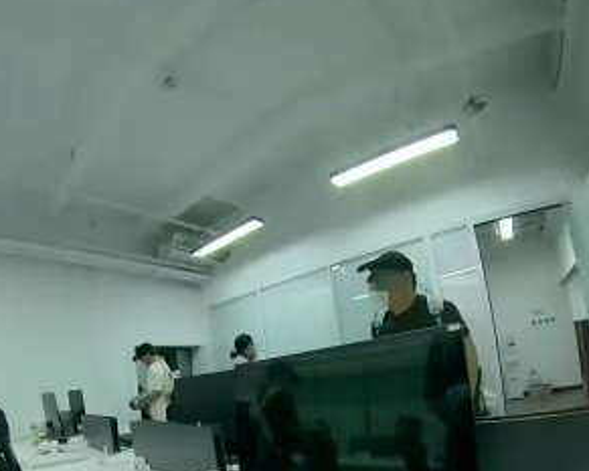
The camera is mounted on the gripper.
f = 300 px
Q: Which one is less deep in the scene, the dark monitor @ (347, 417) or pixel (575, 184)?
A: the dark monitor @ (347, 417)
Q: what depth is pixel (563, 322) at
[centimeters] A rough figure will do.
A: 213 centimeters
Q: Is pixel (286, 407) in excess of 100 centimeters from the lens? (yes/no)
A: no
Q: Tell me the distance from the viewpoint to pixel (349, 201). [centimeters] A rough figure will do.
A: 350 centimeters
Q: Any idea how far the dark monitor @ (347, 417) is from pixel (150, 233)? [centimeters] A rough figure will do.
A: 446 centimeters
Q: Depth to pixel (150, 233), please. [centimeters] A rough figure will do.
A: 442 centimeters
